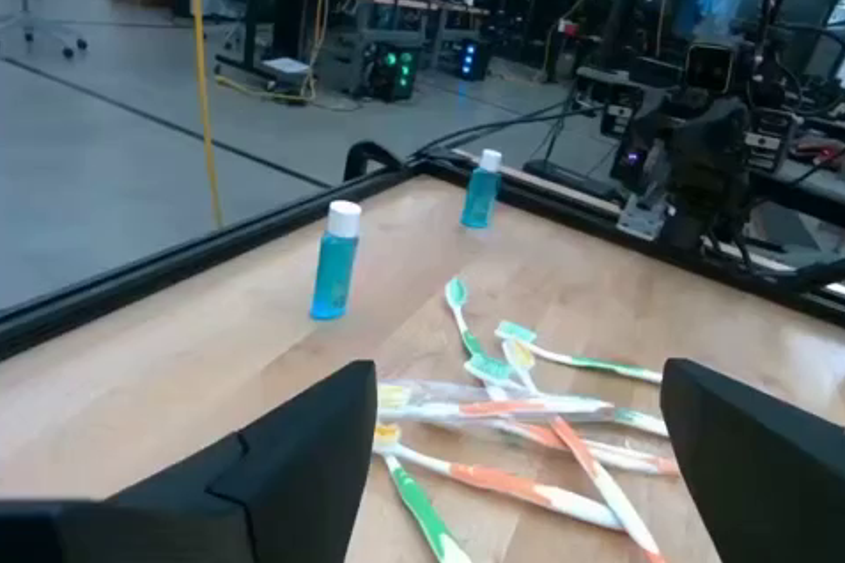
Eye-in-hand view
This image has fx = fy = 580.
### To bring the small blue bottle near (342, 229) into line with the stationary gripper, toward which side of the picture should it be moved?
Right.

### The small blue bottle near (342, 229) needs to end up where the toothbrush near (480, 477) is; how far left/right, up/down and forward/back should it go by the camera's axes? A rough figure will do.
10cm to the right, 15cm down and 8cm back.

